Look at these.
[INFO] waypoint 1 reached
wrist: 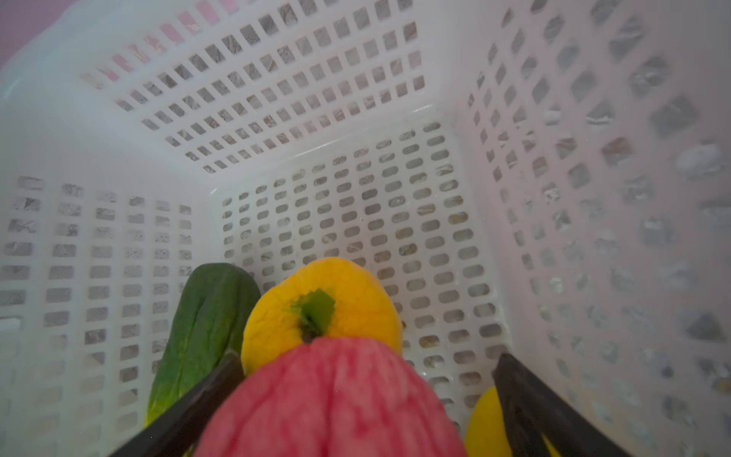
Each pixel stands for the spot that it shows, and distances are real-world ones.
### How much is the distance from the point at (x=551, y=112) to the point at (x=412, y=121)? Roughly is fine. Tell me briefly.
approx 88 mm

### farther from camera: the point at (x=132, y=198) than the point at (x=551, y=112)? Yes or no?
Yes.

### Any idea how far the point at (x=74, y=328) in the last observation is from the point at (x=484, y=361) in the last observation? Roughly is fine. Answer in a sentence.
I get 205 mm.

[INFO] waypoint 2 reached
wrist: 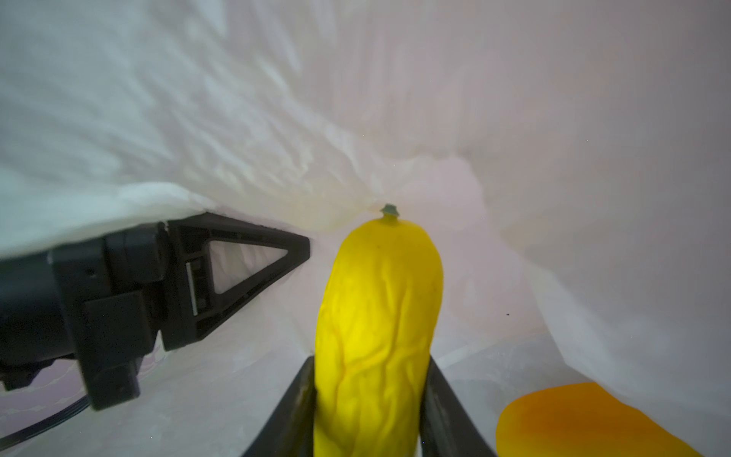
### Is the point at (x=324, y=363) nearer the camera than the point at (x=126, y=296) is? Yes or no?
Yes.

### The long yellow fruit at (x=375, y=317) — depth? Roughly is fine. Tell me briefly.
69 mm.

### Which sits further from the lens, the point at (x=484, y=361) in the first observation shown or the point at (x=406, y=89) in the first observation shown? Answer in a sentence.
The point at (x=406, y=89) in the first observation shown is farther.

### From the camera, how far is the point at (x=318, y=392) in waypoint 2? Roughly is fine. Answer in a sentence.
The depth is 72 mm.

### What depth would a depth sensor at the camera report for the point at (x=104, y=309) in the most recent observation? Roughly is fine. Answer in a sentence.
Its depth is about 95 mm.

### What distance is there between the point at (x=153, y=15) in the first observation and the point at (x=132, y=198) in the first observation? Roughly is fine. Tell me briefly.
~99 mm

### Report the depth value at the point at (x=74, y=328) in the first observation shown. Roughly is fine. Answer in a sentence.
The camera is 126 mm from the point at (x=74, y=328) in the first observation shown.

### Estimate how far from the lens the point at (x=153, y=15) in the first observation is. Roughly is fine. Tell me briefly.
Roughly 107 mm from the viewpoint.

